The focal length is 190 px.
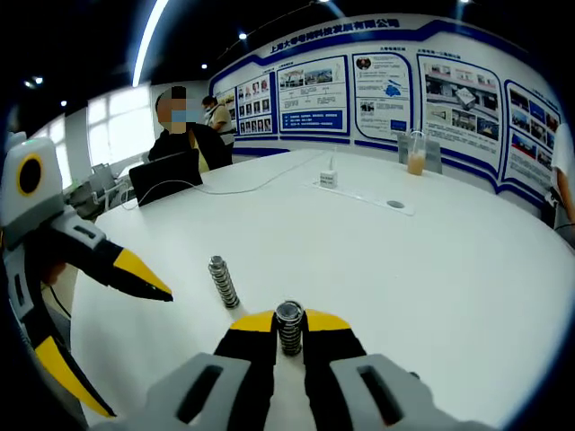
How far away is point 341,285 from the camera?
0.184 metres

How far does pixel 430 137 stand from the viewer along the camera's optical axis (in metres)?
1.375

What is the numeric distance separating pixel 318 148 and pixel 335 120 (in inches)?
19.02

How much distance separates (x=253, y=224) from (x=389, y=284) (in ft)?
0.734

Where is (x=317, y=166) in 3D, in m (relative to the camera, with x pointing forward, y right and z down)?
(0.675, 0.099, -0.206)

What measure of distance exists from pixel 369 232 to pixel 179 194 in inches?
20.02

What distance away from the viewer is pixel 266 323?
0.083 m

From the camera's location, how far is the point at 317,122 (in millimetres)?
2241

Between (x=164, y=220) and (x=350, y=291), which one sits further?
(x=164, y=220)

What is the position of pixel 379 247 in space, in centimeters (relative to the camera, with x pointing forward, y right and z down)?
(23.8, 12.2, 3.5)

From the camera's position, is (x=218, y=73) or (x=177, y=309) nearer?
(x=177, y=309)

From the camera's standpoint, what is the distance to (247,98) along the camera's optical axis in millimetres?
2887

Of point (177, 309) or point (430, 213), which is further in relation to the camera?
point (430, 213)

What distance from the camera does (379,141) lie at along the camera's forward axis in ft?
5.948

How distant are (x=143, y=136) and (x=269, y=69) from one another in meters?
3.108

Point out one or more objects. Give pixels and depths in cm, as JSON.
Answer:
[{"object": "spring", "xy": [287, 335], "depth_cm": 10.4}]

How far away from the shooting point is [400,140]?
3.856 feet

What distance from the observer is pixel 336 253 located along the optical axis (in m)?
0.233
